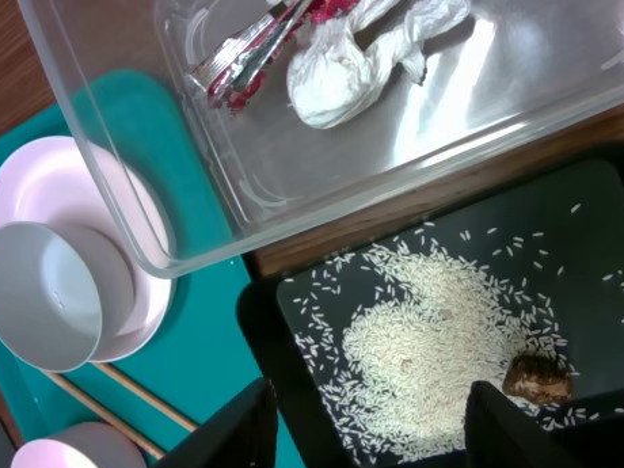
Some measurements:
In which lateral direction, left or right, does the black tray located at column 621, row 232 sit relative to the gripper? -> right
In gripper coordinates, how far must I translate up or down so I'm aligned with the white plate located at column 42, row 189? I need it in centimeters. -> down: 4.1
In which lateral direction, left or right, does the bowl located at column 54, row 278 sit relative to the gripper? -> left
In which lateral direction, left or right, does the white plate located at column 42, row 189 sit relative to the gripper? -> left
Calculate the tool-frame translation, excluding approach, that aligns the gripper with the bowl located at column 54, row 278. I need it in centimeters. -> left: 27.9, down: 11.7
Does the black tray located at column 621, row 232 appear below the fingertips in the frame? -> no
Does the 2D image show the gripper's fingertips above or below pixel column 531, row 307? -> below
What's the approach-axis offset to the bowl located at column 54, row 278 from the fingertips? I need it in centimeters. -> 26.2
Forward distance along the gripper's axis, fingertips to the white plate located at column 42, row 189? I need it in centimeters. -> 28.1
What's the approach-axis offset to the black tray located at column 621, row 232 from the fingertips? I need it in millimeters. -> 174
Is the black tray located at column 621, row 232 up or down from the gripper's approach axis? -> down
